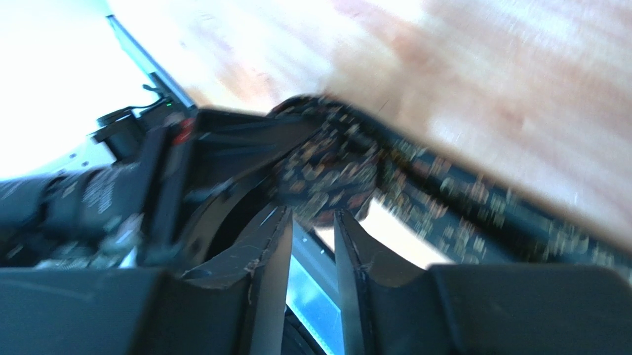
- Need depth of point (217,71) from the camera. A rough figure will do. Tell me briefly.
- About 334 mm.
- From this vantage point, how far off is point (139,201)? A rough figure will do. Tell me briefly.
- 154 mm from the camera.
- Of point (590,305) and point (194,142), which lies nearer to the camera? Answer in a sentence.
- Point (590,305) is the nearer one.
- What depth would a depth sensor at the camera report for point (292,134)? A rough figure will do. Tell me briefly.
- Roughly 195 mm.
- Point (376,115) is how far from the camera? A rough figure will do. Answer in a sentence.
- It's 175 mm away.
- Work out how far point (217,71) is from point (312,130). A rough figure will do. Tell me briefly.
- 189 mm or so.
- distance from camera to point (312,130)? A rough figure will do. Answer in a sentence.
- I'd say 197 mm.
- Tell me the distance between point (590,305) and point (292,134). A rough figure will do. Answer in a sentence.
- It comes to 173 mm.
